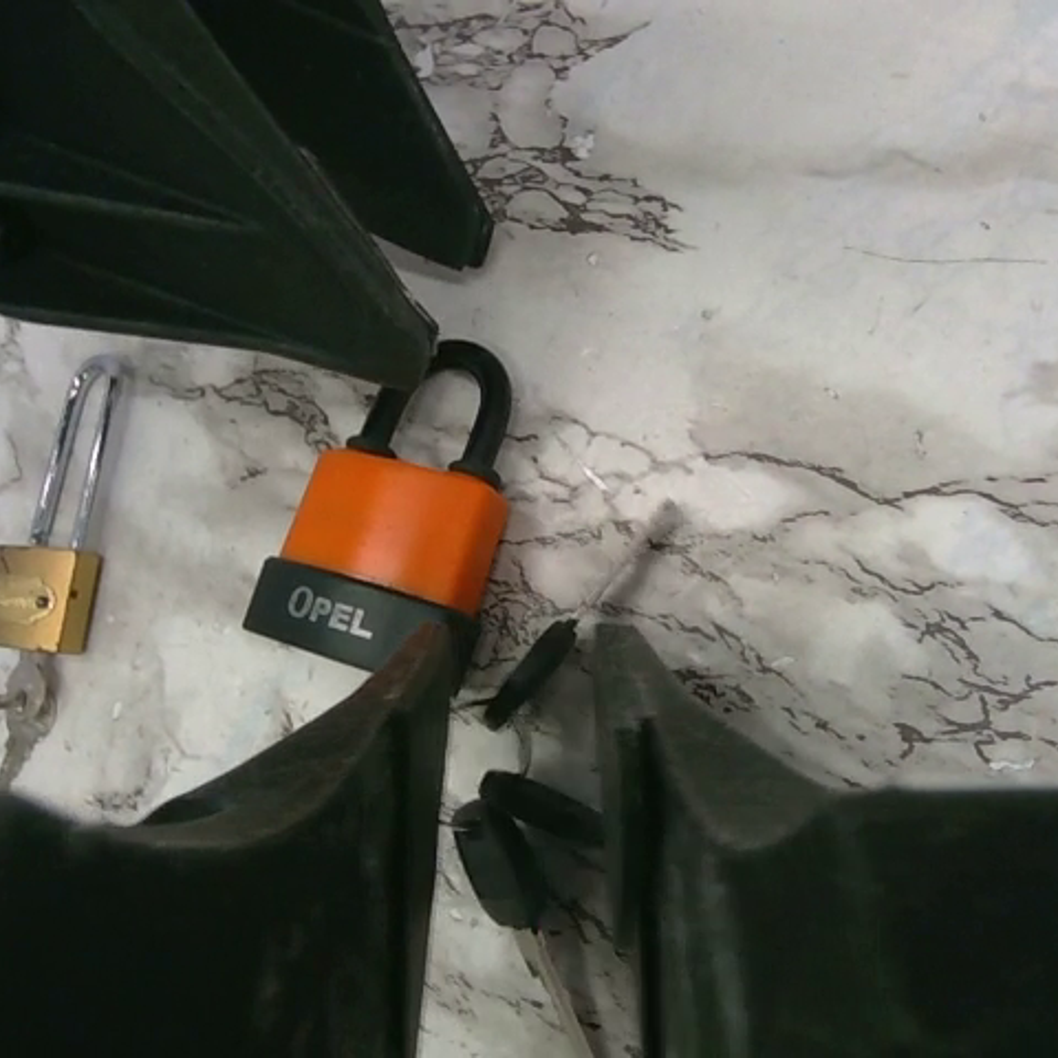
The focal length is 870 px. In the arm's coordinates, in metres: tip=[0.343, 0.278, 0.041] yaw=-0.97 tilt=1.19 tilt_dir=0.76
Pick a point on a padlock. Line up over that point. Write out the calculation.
Padlock: pixel (391, 541)
Going straight down, the gripper lands at: (565, 654)
Error right in the picture ≈ -0.028 m
Error up in the picture ≈ 0.021 m
Picture right, in the arm's axes = (cos(yaw), sin(yaw)) = (cos(-0.97), sin(-0.97)) = (0.565, -0.825)
Picture up, in the arm's axes = (-sin(yaw), cos(yaw)) = (0.825, 0.565)
Move = error right · picture right + error up · picture up = -0.028 · (0.565, -0.825) + 0.021 · (0.825, 0.565) = (0.002, 0.035) m
Goal = tip + move = (0.343, 0.278) + (0.002, 0.035) = (0.345, 0.313) m
Length of the move = √(0.002² + 0.035²) = 0.035 m
Already lined up (within 0.02 m)? 0.035 ≥ 0.02, so no
